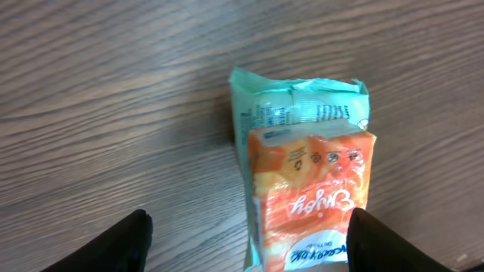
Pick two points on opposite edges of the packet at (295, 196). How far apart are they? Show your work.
Actual span ≈ 5.5 cm
Edge pixels: (253, 198), (367, 193)
Span in the image = √((367 − 253)² + (198 − 193)²) = 114 px
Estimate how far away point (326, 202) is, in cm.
11.6
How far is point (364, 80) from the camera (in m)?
0.242
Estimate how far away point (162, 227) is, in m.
0.249
